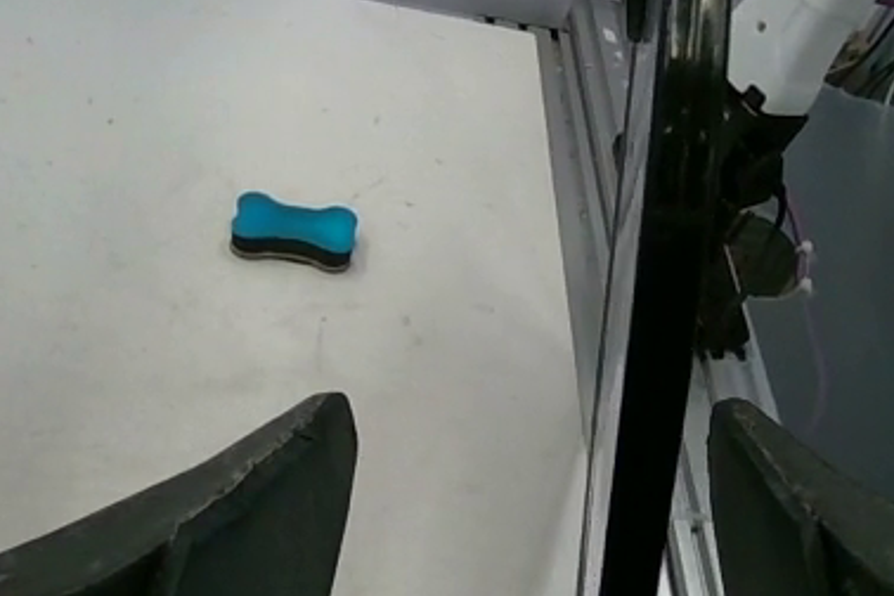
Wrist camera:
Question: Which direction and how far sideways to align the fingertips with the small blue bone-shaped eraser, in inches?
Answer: 6.6 inches to the left

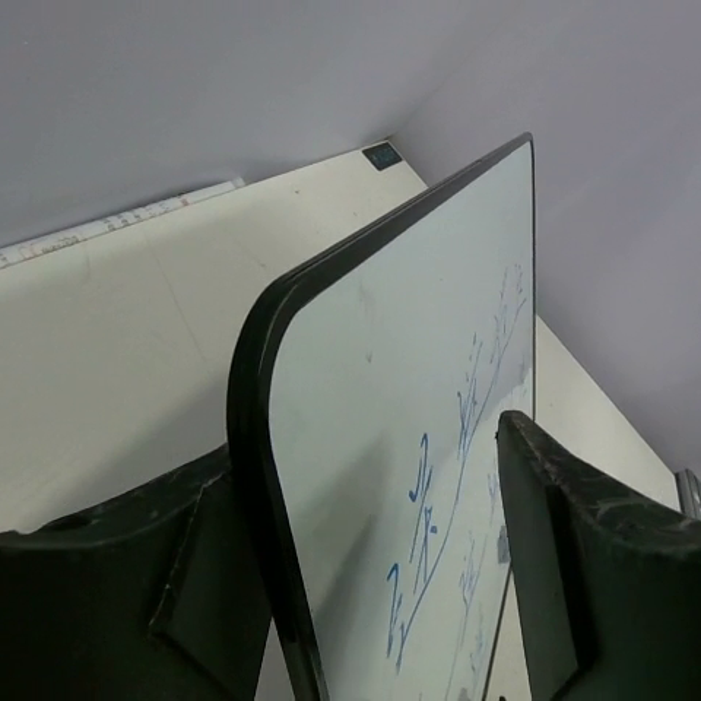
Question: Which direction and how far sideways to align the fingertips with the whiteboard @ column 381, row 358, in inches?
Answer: 0.1 inches to the left

